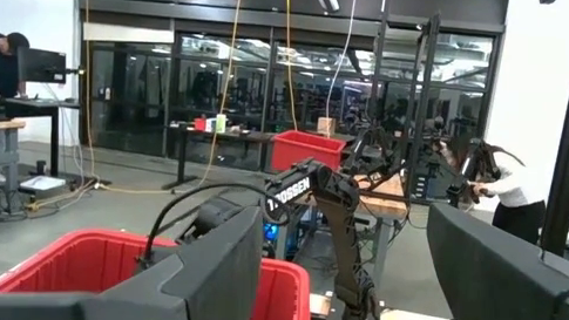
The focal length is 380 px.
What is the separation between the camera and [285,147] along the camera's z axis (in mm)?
2523

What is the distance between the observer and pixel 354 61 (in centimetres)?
504.7

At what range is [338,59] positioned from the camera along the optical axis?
16.798ft

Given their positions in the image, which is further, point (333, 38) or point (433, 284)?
point (333, 38)

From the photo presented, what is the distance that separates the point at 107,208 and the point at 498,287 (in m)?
4.269

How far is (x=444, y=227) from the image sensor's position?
3.63 inches

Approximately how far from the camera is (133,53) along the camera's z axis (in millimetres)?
5588

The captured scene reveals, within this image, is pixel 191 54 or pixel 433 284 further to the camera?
pixel 191 54

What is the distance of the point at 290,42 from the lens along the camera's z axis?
5.337 meters

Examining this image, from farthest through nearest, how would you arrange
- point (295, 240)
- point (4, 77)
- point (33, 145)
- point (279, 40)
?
point (279, 40), point (33, 145), point (4, 77), point (295, 240)

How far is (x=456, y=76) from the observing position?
15.855ft

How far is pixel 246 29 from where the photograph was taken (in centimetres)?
541.7

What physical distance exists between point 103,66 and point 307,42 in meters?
2.939

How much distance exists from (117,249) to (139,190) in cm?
401.7

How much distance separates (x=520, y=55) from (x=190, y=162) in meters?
4.535

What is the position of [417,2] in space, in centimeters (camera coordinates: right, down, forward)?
(179.9, -212.9, 497.7)

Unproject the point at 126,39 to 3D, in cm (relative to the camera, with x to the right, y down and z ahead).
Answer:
(-224.8, -173.0, 558.6)

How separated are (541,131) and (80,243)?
4.890m

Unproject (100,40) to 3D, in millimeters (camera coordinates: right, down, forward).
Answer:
(-2613, -1711, 5601)

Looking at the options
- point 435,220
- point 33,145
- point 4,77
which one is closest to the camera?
point 435,220

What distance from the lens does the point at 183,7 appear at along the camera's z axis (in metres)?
5.468

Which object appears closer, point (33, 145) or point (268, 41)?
point (33, 145)

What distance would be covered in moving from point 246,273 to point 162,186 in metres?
4.827
